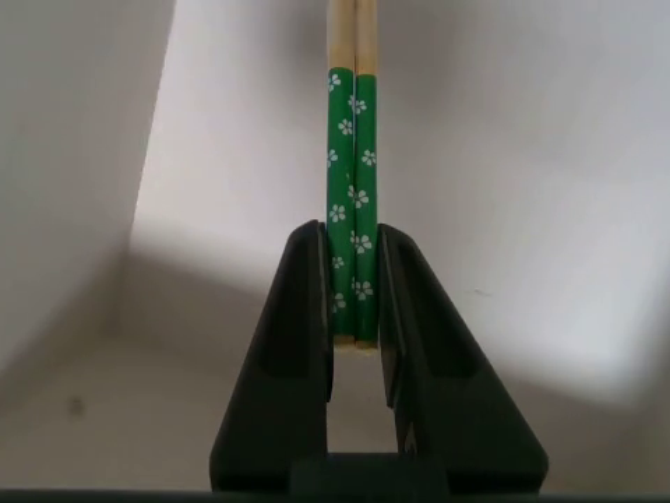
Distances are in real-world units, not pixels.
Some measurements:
From pixel (507, 141) to pixel (499, 192) it is 27 mm.
The distance between the lens and pixel (62, 303) is 229 mm.
The estimated depth of pixel (430, 225) from the camera is 257 mm.
Measured from the camera, pixel (31, 464) is 186 mm away.
